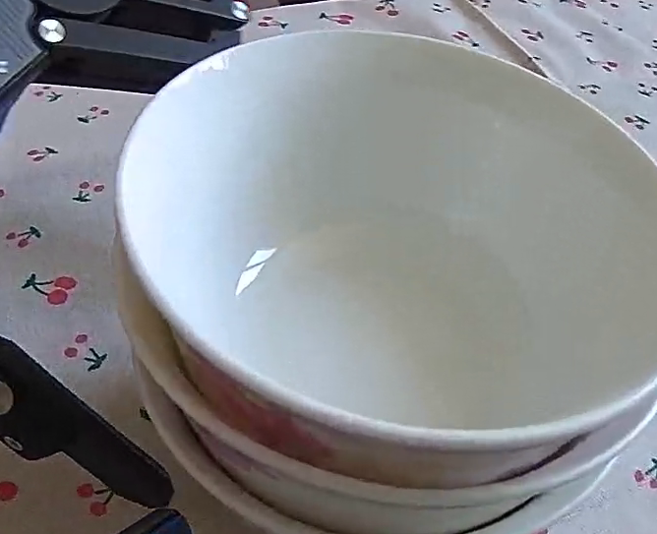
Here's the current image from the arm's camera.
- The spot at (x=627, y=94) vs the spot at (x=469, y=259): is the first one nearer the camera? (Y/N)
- N
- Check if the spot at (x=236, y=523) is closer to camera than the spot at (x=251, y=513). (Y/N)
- N
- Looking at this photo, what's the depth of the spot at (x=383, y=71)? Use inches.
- 6.6 inches
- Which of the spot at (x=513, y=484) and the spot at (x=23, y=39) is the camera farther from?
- the spot at (x=23, y=39)
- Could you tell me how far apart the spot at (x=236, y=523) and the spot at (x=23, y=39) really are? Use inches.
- 5.3 inches
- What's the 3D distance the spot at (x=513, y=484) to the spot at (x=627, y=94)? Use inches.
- 11.4 inches
